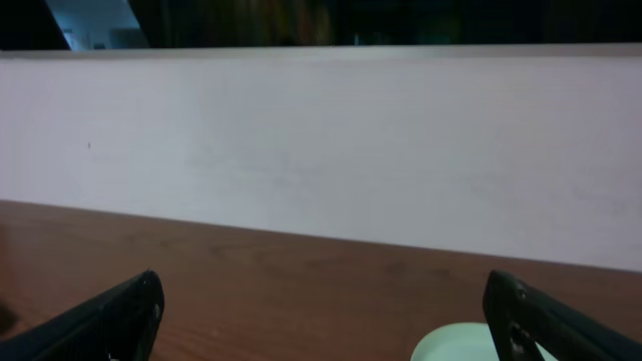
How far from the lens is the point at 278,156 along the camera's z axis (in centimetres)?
64.5

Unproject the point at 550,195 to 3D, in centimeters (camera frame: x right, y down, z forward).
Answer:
(40.4, 2.8, 56.2)

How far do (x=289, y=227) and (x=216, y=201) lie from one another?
171 mm

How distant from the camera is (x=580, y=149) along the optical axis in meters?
0.53

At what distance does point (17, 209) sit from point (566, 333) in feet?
3.60

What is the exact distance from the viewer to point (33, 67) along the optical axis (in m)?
0.72

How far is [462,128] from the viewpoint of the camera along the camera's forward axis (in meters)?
0.56

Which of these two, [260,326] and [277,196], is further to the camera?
[277,196]

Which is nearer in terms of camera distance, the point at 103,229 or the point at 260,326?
the point at 260,326

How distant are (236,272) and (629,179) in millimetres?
670

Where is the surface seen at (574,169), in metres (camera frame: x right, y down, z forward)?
(0.432, -0.015, 0.543)

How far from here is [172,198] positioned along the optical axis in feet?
2.39

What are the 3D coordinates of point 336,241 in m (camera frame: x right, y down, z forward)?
(0.037, 0.125, 0.659)

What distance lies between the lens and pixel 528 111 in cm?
53.2

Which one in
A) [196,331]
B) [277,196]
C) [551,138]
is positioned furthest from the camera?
[277,196]

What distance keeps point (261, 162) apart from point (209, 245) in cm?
19.3

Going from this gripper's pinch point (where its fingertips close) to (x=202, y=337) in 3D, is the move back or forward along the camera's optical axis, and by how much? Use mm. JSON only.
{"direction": "forward", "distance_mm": 323}

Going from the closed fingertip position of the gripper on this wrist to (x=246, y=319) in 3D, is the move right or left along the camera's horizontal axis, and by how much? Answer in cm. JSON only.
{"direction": "left", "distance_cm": 9.9}

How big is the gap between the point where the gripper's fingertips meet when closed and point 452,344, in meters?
0.37

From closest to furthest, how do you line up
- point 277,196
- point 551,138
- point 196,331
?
point 196,331
point 551,138
point 277,196

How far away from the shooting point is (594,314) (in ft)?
1.52

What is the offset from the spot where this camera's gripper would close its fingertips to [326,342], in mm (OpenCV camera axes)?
(11, 173, 317)

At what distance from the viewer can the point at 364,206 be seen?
63.6 centimetres

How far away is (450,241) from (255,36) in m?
0.55

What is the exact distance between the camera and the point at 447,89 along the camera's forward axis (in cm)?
54.6

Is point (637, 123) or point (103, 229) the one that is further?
point (103, 229)

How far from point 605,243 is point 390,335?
1.449ft
